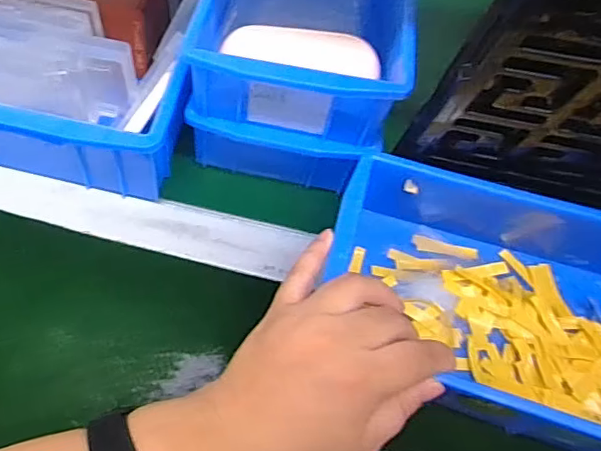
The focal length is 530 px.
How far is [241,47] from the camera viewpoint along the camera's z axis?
0.345 meters

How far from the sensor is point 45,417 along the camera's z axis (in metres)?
0.302

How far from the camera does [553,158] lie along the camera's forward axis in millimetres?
338

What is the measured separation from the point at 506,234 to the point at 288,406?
0.690 feet

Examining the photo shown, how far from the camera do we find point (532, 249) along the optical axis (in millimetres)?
401

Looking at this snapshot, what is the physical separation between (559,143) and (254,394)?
0.689 ft

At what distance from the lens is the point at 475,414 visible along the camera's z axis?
35.0cm

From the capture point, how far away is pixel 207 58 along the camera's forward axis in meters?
0.302

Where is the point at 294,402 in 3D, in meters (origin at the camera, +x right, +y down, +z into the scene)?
(-0.006, 0.082, 0.259)

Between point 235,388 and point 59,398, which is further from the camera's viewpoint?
point 59,398

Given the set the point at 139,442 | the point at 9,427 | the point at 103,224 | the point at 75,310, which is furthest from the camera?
the point at 103,224

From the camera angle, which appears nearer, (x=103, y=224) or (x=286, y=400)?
(x=286, y=400)

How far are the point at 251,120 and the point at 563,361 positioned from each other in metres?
0.237

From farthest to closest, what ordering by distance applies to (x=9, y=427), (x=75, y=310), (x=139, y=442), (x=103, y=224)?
(x=103, y=224)
(x=75, y=310)
(x=9, y=427)
(x=139, y=442)

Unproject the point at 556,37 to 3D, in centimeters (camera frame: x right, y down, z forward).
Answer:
(10.4, -8.0, 25.1)

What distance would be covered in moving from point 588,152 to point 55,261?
32.5cm

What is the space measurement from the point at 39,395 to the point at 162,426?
107mm

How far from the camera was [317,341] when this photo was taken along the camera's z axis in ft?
0.876

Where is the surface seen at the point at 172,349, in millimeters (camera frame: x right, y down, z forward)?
(-84, 80, 336)

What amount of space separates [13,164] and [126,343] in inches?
6.58

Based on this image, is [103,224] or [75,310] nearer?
[75,310]

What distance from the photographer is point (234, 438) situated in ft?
0.828

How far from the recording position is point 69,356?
319mm
